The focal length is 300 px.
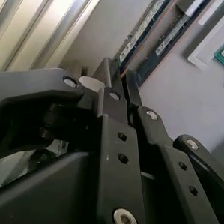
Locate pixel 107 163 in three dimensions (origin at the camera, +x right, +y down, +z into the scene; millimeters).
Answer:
(-1, 13, 79)

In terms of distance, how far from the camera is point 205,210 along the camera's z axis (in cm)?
8.0

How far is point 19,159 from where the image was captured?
0.941 feet

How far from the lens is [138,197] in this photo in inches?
2.89

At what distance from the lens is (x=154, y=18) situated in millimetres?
141

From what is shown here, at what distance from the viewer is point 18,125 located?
0.098 m

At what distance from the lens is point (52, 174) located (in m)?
0.075

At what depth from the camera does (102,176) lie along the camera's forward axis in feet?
0.240

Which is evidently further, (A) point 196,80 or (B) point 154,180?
(A) point 196,80

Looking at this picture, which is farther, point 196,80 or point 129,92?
point 196,80

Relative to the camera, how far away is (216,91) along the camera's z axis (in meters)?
0.244

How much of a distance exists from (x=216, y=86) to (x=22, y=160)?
190 millimetres

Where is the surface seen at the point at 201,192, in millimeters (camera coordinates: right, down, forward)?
(26, 23, 88)

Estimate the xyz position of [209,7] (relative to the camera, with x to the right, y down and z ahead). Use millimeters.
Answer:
(61, -65, 181)

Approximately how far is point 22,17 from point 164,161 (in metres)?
0.163

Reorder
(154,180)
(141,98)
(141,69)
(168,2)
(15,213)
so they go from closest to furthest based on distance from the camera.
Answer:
1. (15,213)
2. (154,180)
3. (168,2)
4. (141,69)
5. (141,98)

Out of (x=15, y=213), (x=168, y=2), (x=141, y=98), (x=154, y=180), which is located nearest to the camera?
(x=15, y=213)

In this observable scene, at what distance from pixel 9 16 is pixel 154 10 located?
116mm

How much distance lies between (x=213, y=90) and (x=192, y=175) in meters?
0.166

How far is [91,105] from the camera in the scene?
0.388 ft

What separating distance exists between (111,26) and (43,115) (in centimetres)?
12.6
